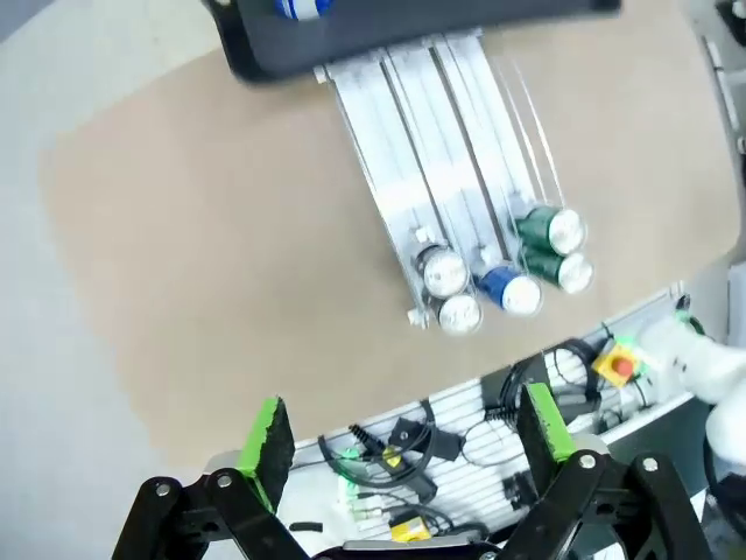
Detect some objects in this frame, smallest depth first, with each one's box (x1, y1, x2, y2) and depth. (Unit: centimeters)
green can: [516, 206, 587, 256]; 44.5 cm
green can: [523, 246, 594, 294]; 45.9 cm
blue can: [474, 265, 543, 316]; 45.9 cm

